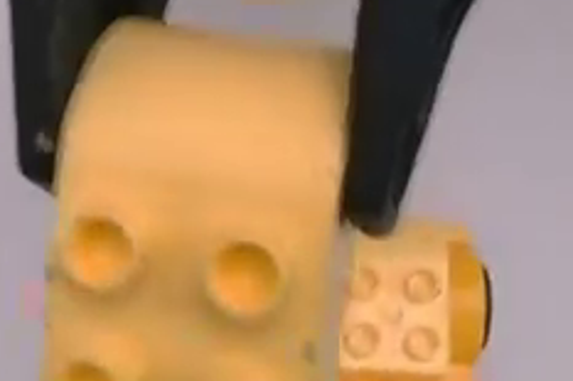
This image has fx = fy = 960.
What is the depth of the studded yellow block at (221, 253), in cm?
10.3
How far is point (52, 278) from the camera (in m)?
0.106
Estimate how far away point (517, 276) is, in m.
0.308
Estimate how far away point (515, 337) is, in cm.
30.1
